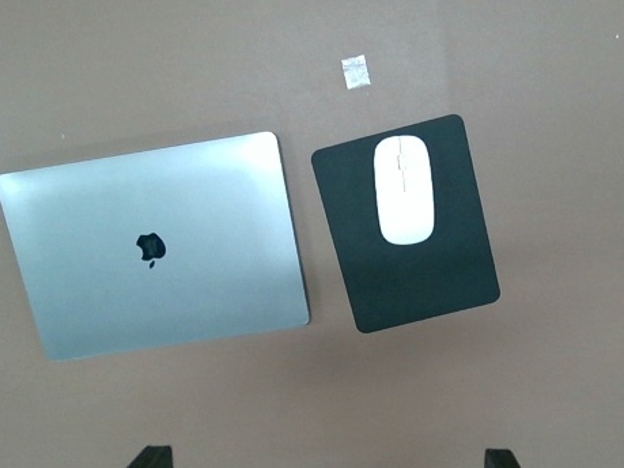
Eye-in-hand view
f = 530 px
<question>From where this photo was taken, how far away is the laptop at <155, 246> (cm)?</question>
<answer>58</answer>
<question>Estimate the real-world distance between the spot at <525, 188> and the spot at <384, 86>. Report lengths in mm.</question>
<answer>182</answer>
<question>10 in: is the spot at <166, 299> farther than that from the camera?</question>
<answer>yep</answer>
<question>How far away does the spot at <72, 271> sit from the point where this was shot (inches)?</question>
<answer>23</answer>
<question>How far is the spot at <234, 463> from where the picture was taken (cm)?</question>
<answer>62</answer>
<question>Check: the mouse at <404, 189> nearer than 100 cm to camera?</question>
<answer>yep</answer>
